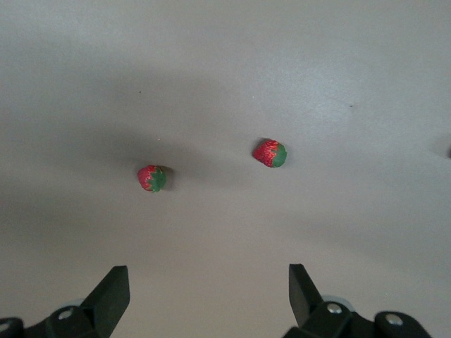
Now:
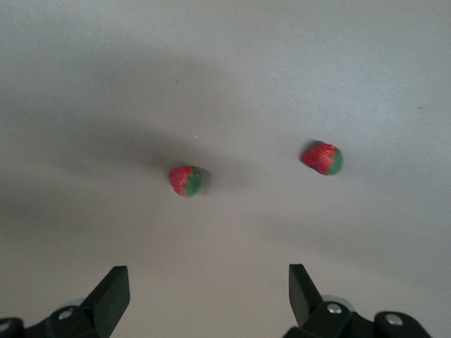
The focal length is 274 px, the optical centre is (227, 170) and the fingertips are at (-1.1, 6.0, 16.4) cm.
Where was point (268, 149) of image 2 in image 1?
[222, 147]
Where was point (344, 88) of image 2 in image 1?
[283, 91]
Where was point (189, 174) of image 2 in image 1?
[153, 172]
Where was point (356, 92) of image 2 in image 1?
[294, 95]
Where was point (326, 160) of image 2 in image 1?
[271, 154]
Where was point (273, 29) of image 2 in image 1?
[218, 45]
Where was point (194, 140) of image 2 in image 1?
[157, 142]
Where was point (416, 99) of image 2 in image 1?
[347, 99]
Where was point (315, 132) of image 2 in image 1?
[261, 130]
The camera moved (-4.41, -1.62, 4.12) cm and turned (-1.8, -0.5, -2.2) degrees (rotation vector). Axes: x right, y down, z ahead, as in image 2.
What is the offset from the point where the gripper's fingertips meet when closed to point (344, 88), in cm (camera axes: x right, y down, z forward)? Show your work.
Same point in image 1: (283, 91)
Lens distortion: small
Without the rotation = (283, 91) rotated by (1.8, 0.5, 2.2) degrees = (289, 84)
Disparity in x = 289 - 344 = -55 px
Pixels from centre = 289 - 227 = 62 px
Depth = (focal length * move right - pixels from centre * move ahead) / disparity = (274 * (-4.41) - 62 * 4.12) / (-55) = (-1208.34 - 255.44) / (-55) = -1463.78 / (-55) = 26.6 cm
Right of the camera = (x - centre x) * depth / focal length = (344 - 227) * 26.6 / 274 = 11.4 cm
Down from the camera = (y - centre y) * depth / focal length = (88 - 170) * 26.6 / 274 = -8.0 cm
From the fingertips = (right, down, depth) - fingertips = (11.4, -8.0, 26.6) - (-1.1, 6.0, 16.4) = (12.5, -14.0, 10.2) cm
Between the fingers? no
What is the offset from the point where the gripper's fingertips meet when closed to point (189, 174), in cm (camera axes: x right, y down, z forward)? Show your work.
Same point in image 1: (153, 172)
Lens distortion: small
Without the rotation = (153, 172) rotated by (1.8, 0.5, 2.2) degrees = (156, 161)
Disparity in x = 156 - 189 = -33 px
Pixels from centre = 156 - 227 = -71 px
Depth = (focal length * move right - pixels from centre * move ahead) / disparity = (274 * (-4.41) - (-71) * 4.12) / (-33) = (-1208.34 - (-292.52)) / (-33) = -915.82 / (-33) = 27.8 cm
Right of the camera = (x - centre x) * depth / focal length = (189 - 227) * 27.8 / 274 = -3.9 cm
Down from the camera = (y - centre y) * depth / focal length = (174 - 170) * 27.8 / 274 = 0.4 cm
From the fingertips = (right, down, depth) - fingertips = (-3.9, 0.4, 27.8) - (-1.1, 6.0, 16.4) = (-2.8, -5.6, 11.4) cm
Between the fingers? no
